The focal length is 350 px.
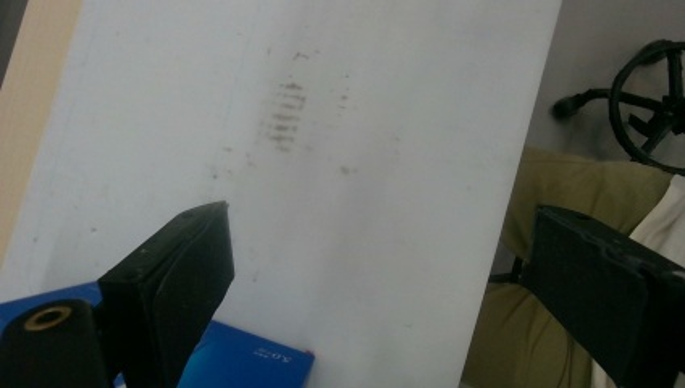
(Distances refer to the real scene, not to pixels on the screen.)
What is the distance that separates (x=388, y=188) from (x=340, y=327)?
0.15m

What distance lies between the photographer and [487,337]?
0.48 metres

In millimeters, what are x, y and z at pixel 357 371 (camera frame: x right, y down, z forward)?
(15, 174, 344)

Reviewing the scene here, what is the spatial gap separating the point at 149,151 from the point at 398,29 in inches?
11.61

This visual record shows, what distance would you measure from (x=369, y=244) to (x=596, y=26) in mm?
1032

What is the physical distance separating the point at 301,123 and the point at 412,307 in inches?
8.53

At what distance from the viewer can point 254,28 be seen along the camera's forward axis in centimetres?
37.5

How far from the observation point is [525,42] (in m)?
0.35

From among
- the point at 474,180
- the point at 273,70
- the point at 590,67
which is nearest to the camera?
the point at 474,180

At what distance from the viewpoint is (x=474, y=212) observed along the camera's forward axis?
344 mm

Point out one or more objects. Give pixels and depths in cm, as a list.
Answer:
- sheet (388, 146): 35.5 cm
- blue box (243, 364): 29.9 cm

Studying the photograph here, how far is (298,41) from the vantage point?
1.213 ft

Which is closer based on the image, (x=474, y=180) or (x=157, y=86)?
(x=474, y=180)

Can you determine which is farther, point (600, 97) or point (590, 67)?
point (590, 67)

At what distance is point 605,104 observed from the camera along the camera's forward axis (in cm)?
94.0

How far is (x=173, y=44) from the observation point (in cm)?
38.3

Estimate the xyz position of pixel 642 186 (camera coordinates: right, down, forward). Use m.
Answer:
(0.366, -0.009, 0.426)

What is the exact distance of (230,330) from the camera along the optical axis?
1.145 feet
